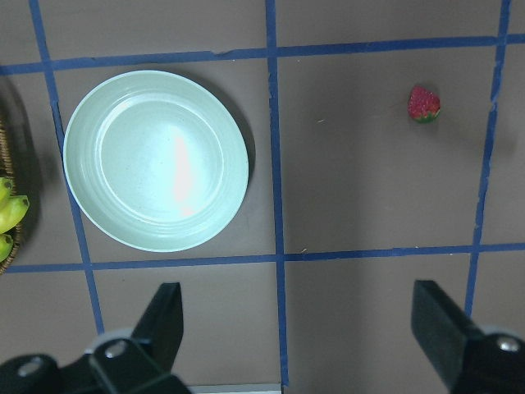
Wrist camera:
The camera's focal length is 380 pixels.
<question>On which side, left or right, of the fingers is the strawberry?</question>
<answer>right</answer>
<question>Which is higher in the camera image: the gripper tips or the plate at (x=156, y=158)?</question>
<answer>the plate at (x=156, y=158)</answer>
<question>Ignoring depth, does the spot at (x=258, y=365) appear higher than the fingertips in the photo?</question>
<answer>no</answer>
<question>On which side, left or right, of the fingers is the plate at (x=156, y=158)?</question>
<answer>left</answer>
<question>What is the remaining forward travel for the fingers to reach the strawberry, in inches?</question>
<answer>10.2</answer>
